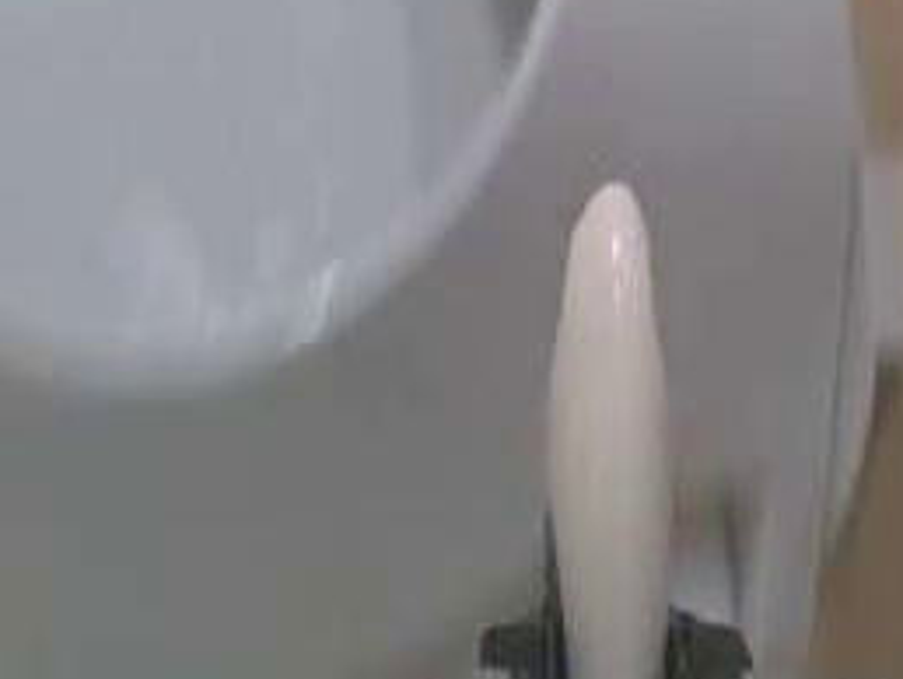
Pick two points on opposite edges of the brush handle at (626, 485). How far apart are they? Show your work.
Real span: about 1.9 cm
Opposite edges: (547, 489), (670, 484)
Apparent span = sqrt((670 - 547)^2 + (489 - 484)^2) = 123 px
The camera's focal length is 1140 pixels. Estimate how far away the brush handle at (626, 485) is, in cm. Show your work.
Distance from the camera = focal length * real span / apparent span = 1140 * 1.9 / 123 = 17.6 cm
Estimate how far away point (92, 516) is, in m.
0.21
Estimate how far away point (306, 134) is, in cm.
30.1
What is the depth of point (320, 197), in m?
0.30
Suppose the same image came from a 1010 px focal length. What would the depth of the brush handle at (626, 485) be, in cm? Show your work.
Distance from the camera = focal length * real span / apparent span = 1010 * 1.9 / 123 = 15.6 cm
